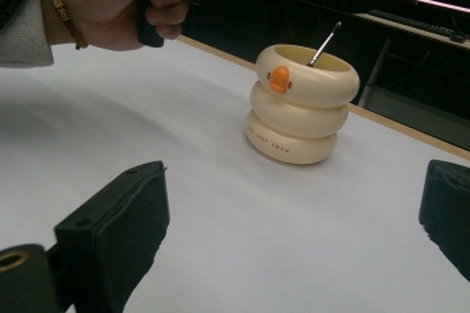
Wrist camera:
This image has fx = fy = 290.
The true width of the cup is ten centimetres.
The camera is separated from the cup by twenty-five centimetres.
